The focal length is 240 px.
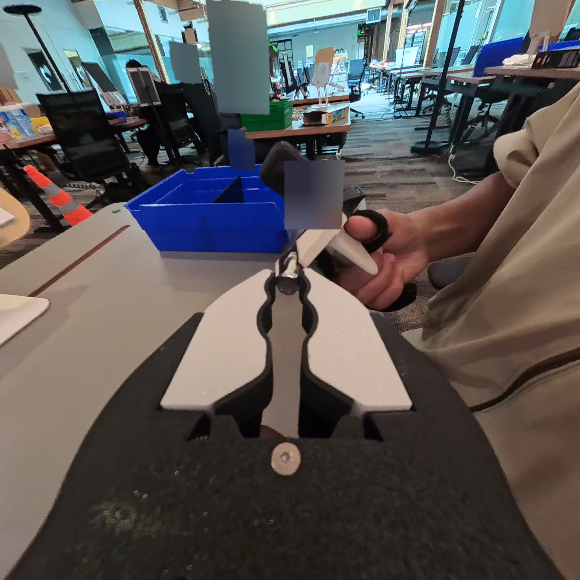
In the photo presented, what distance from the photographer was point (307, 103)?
7.745 feet

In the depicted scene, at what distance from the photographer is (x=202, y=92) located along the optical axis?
2.023 m

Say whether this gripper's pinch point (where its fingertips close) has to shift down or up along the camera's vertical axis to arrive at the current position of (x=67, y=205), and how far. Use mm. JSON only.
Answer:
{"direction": "up", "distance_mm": 539}

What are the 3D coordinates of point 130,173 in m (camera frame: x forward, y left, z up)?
(3.085, 2.028, 1.472)

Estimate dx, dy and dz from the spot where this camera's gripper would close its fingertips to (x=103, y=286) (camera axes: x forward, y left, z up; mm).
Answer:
(286, 327, -4)

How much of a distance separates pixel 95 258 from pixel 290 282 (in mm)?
554

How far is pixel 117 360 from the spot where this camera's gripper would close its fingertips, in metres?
0.287

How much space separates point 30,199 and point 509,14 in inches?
267.44

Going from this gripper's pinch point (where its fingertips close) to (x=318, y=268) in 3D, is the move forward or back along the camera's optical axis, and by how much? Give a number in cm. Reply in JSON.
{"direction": "forward", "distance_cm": 8.2}

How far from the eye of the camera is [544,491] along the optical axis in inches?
6.31

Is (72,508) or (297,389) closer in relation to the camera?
(72,508)

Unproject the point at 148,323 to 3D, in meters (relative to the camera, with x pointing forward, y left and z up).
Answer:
(0.350, 0.203, -0.048)

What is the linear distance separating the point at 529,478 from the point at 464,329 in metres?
0.139

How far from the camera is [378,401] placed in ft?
0.209

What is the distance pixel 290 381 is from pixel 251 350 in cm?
20.2

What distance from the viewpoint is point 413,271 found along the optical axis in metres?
0.262

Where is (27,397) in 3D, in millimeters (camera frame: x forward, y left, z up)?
(280, 302, -123)

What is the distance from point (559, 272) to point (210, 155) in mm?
2392

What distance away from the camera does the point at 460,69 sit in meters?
3.002

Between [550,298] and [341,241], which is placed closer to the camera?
[341,241]

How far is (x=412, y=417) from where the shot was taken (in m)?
0.061

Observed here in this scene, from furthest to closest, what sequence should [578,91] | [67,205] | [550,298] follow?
[67,205]
[578,91]
[550,298]

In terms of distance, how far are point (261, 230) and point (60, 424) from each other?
34.8cm

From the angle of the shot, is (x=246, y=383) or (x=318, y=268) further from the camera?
(x=318, y=268)

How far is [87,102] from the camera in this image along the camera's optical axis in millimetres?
2078

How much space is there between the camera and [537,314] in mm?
196

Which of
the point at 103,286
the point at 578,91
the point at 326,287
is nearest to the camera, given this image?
the point at 326,287
